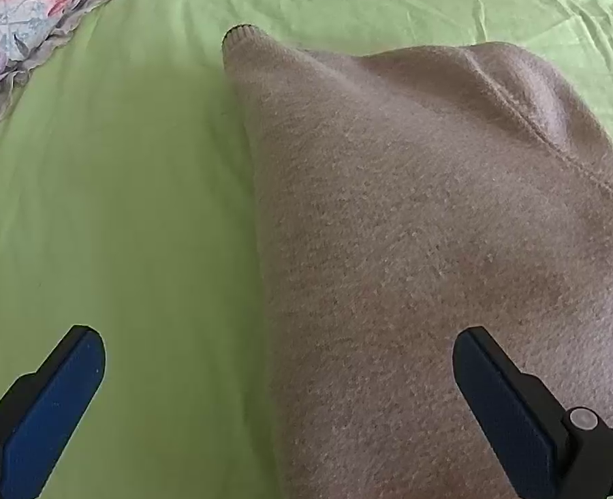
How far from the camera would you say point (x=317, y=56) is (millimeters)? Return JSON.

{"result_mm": 292}

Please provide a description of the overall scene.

A brown, knitted-looking garment is spread on a green sheet. Part of a patterned fabric with a ruffled edge is visible in the upper left corner. Two dark gripper fingers with blue surfaces extend into view from the lower left and lower right.

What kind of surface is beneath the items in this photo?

The surface is covered with a green fabric sheet.

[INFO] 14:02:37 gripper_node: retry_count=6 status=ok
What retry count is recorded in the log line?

The recorded retry count is 6.

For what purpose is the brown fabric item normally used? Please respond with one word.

Clothing

